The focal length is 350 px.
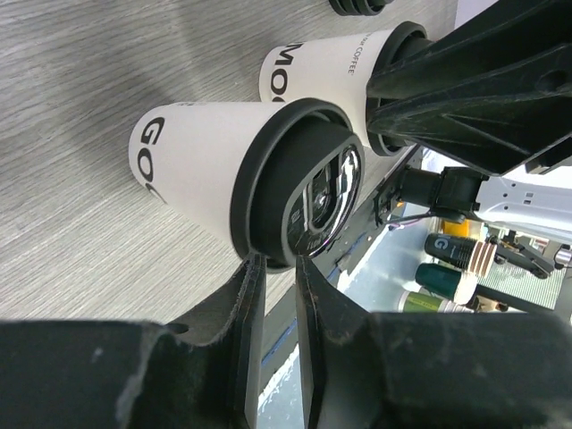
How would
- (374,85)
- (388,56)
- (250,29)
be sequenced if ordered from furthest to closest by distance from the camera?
(250,29)
(388,56)
(374,85)

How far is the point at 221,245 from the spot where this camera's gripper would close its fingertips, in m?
0.17

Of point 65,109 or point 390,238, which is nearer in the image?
point 65,109

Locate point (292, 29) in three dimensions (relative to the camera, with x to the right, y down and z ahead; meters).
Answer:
(0.005, -0.163, 0.303)

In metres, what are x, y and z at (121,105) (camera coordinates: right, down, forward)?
(-0.096, -0.065, 0.203)

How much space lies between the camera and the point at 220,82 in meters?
0.26

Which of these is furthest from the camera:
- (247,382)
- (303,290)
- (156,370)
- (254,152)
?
(254,152)

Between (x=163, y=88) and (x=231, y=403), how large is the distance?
0.21 meters

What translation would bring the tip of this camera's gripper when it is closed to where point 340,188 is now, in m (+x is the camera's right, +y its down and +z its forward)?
(0.030, -0.032, 0.024)

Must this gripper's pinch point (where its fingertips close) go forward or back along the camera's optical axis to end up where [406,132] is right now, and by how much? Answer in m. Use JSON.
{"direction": "forward", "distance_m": 0.039}

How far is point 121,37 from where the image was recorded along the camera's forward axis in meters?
0.19

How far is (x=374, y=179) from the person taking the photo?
0.55m

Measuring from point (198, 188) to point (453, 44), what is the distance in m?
0.14

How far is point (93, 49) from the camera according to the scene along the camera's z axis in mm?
183

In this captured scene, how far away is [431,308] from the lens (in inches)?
34.14

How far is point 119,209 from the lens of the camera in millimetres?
221

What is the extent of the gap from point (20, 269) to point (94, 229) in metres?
0.04

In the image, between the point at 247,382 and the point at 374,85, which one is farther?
the point at 374,85

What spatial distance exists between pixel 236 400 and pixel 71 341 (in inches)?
1.62

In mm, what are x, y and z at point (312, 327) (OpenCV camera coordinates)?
(5, 23, 74)

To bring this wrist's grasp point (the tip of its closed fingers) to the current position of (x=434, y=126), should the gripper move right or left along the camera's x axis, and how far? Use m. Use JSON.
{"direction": "right", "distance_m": 0.080}

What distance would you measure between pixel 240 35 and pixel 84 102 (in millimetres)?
127

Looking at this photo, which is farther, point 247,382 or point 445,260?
point 445,260

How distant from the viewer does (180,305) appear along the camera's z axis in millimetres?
287

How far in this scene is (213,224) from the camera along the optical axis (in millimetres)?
163

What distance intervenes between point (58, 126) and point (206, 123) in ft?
0.26

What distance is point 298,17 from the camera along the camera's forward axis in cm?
30.5
